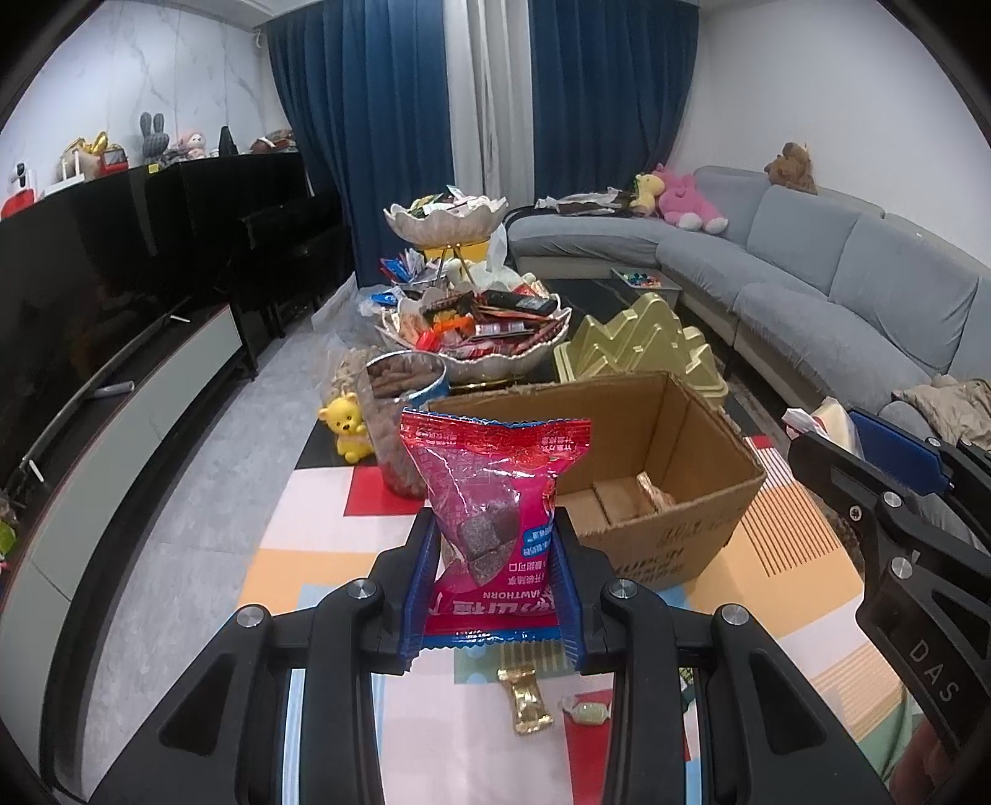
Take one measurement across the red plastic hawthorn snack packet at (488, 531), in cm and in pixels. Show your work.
Actual span ~ 5.4 cm
Edges: (484, 615), (495, 422)
Apparent span = sqrt((495 - 484)**2 + (615 - 422)**2) = 193 px
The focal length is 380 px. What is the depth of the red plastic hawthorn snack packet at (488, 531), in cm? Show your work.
Depth = focal length * actual span / apparent span = 380 * 5.4 / 193 = 10.6 cm
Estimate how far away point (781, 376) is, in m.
0.945
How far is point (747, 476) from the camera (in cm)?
24.3
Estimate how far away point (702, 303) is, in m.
1.368
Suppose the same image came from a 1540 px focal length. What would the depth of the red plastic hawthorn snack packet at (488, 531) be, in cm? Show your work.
Depth = focal length * actual span / apparent span = 1540 * 5.4 / 193 = 43.1 cm
